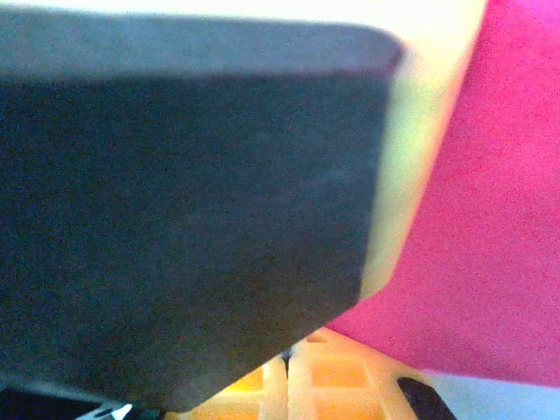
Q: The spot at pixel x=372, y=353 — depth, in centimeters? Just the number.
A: 7.1
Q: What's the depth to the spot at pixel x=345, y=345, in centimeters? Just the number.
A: 7.4
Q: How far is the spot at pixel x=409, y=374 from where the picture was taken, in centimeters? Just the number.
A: 6.4
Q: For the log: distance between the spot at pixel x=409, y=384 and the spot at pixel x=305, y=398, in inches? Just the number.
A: 0.7
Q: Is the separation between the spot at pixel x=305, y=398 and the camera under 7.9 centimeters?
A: yes
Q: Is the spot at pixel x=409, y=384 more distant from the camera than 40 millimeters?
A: yes
